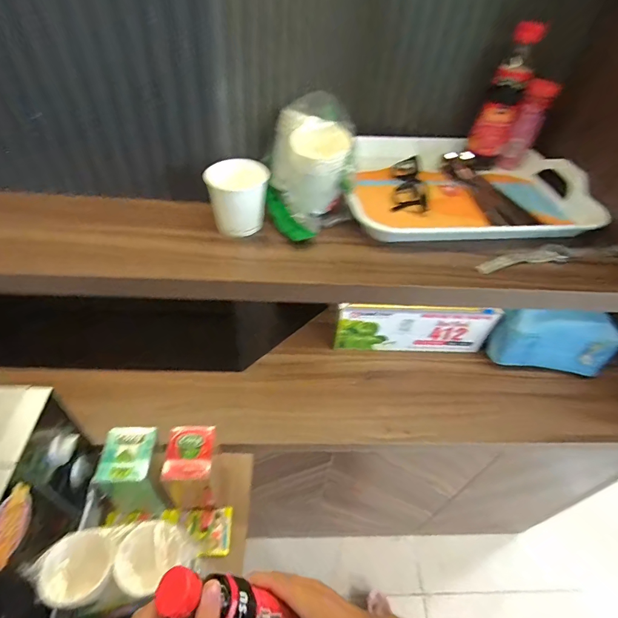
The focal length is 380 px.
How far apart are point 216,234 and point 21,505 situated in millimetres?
380

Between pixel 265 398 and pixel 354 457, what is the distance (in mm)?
239

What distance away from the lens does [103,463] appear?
549 millimetres

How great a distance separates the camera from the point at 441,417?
899 mm

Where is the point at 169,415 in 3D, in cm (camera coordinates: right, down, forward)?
(-27.9, 21.5, 76.5)

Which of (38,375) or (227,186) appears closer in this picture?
(227,186)

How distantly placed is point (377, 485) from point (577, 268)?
71.0 cm

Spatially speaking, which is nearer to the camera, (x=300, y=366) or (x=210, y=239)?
(x=210, y=239)

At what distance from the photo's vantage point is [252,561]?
1278 millimetres

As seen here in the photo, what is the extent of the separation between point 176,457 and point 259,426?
226mm

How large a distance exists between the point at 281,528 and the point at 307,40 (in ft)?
4.10

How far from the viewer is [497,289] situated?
48.5cm

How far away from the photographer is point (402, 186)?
0.60 metres

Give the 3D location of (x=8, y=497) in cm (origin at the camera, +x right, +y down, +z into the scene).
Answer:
(-31.8, 19.9, 40.2)

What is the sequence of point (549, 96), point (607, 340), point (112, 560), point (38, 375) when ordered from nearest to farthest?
1. point (112, 560)
2. point (549, 96)
3. point (38, 375)
4. point (607, 340)

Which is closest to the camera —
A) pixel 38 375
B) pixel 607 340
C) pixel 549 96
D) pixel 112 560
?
pixel 112 560

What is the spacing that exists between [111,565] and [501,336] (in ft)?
2.82

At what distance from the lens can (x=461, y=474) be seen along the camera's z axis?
92.6 cm

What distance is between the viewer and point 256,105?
48.2 cm

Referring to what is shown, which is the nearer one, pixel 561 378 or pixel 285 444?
pixel 285 444

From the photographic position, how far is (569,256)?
0.52 meters

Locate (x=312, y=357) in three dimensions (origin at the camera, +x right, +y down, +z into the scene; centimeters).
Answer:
(0.9, 11.2, 88.6)

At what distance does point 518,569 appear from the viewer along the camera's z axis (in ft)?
4.66
